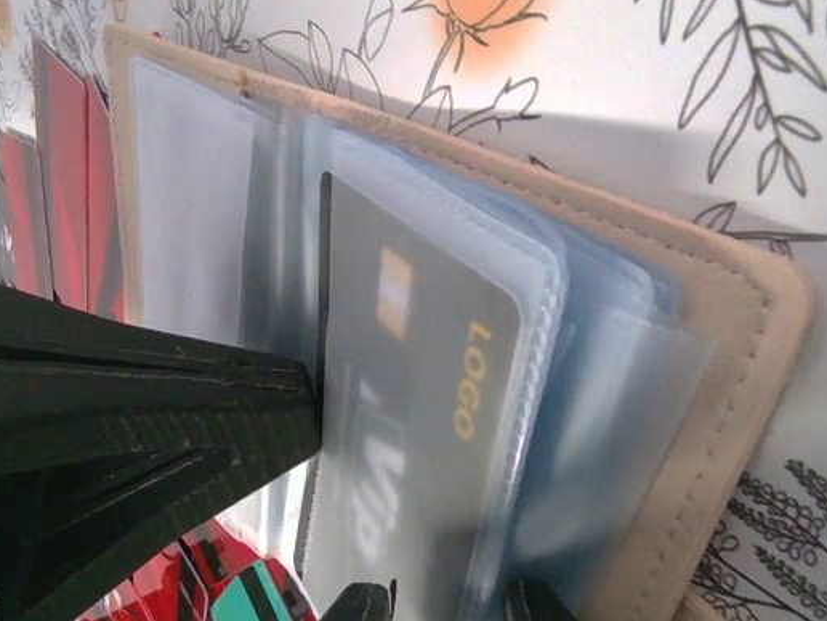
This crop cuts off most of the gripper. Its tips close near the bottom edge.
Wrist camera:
Operator: What left/right and up/down correction puts the red VIP card at (58, 89) dead ahead of the jaws in cm? Tell me briefly.
Robot: 12.6cm to the left and 6.0cm up, roughly.
Operator: How far to go forward till I'm level with the red VIP card at (58, 89) in cm? Tell me briefly.
Robot: 15.6cm more.
